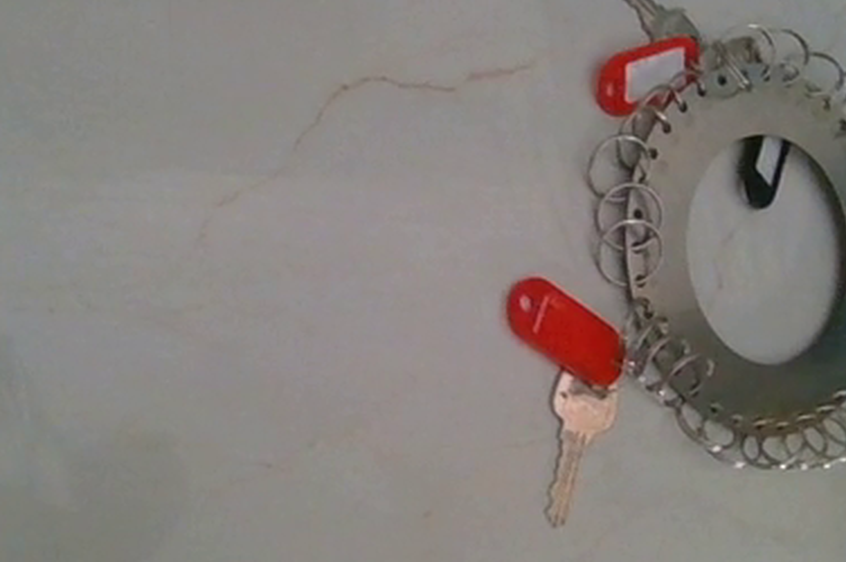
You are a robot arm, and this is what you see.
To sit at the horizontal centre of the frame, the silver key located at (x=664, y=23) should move left.
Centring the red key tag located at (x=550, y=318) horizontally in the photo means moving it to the left.
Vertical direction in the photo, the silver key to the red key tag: down.
